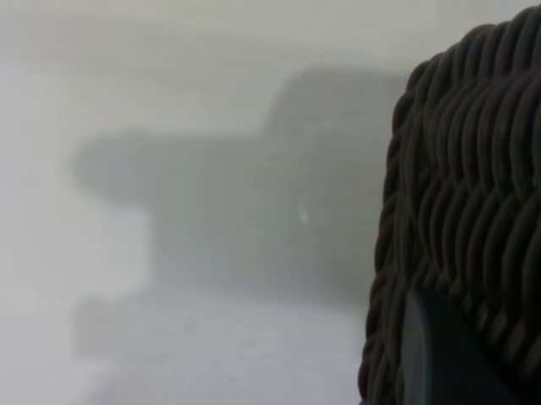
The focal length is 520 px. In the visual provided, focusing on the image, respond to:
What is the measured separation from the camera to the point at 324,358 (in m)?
0.253

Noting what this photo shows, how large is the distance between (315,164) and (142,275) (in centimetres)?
9.7

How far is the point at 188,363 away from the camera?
0.784ft

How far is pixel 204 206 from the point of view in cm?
24.2

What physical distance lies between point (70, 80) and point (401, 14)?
0.162 metres

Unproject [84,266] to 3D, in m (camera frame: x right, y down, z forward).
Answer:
(-0.085, 0.025, 0.230)

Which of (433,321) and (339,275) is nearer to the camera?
(433,321)

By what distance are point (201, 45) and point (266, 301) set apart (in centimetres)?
12.4

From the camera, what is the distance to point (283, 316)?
0.249 metres

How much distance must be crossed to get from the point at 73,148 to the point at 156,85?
4.7cm

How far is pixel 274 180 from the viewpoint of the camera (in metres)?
0.249

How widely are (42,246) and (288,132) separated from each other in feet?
0.401

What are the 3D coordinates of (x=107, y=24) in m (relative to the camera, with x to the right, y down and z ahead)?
(-0.075, -0.082, 0.233)

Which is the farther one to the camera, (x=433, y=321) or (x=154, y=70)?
(x=154, y=70)

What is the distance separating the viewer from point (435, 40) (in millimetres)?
267

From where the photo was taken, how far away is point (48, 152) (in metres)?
0.227

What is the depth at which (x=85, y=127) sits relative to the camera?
0.231m

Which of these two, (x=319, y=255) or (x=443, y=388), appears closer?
(x=443, y=388)

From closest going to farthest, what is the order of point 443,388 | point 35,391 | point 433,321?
point 443,388 → point 433,321 → point 35,391

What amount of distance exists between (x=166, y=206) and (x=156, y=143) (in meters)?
0.029

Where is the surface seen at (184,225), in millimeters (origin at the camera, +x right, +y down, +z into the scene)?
(-42, 8, 240)

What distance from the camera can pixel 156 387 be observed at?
236 millimetres

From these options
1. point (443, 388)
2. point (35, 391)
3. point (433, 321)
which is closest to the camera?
point (443, 388)
